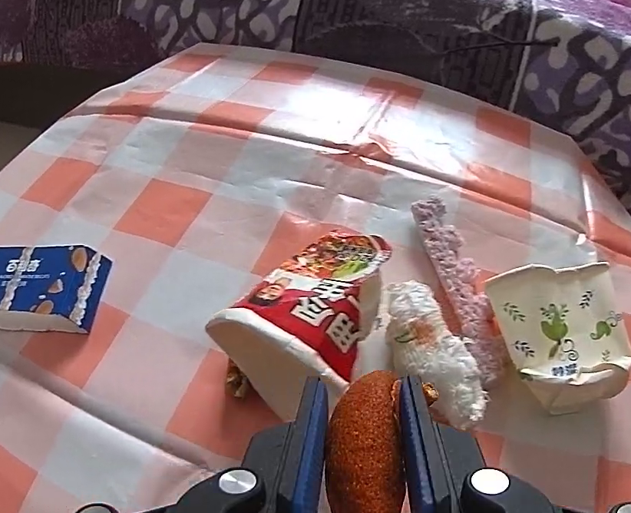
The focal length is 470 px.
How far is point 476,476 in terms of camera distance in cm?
7.5

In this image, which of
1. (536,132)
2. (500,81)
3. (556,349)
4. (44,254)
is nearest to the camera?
(556,349)

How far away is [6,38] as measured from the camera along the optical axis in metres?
0.69

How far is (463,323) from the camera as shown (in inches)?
10.11

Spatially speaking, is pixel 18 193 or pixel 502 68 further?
pixel 502 68

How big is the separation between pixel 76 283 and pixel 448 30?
432 millimetres

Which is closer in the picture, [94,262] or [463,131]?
[94,262]

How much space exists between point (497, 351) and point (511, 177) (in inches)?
6.83

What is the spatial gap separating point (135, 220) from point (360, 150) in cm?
17.7

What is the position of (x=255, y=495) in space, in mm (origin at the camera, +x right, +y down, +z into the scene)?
(-11, 42, 75)

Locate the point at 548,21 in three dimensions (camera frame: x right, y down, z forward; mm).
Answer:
(246, -262, 425)

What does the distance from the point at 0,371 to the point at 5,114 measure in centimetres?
93.7

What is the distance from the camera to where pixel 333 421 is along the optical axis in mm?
114

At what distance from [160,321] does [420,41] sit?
39.4 centimetres

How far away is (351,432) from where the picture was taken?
0.356 feet

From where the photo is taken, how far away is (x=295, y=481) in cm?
8.0

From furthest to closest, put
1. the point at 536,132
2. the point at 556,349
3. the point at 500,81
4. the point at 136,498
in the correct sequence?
the point at 500,81 → the point at 536,132 → the point at 556,349 → the point at 136,498

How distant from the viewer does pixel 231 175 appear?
349mm

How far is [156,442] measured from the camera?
0.722 ft

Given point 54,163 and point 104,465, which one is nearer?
point 104,465

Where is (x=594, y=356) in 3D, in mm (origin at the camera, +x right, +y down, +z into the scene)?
(153, 55, 224)

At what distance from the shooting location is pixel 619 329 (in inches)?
8.80
